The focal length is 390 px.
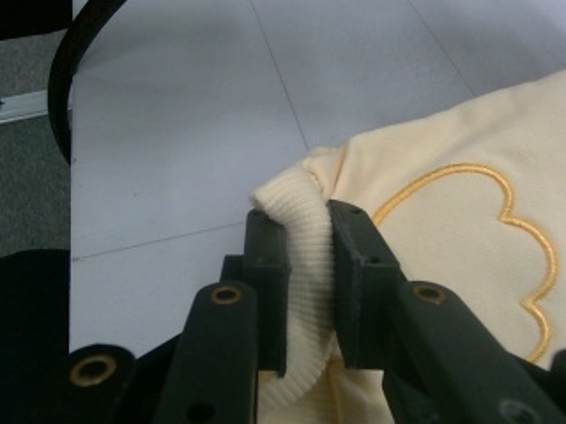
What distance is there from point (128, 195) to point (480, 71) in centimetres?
19.0

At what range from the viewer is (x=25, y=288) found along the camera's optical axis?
0.732 ft

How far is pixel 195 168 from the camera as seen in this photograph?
173mm

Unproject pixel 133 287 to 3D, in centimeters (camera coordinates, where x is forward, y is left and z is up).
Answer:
(14.6, 5.8, -2.9)

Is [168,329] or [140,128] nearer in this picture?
[168,329]

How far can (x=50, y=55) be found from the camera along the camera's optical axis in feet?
3.642

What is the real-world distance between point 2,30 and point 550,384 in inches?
47.85

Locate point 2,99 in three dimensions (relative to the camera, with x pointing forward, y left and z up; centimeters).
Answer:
(100.4, 76.0, 30.4)

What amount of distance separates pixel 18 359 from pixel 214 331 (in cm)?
19.7

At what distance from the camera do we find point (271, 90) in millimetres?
197

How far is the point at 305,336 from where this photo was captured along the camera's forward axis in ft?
0.295

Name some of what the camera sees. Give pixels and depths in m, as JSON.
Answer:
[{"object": "ribbed cuff", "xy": [301, 230], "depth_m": 0.095}]

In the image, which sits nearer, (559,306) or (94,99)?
(559,306)

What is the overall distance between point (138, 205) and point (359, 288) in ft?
0.384

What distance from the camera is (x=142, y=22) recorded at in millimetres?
221

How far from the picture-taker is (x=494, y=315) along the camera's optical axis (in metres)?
0.136

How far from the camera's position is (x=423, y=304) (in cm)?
6.8

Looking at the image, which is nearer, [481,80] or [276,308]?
[276,308]
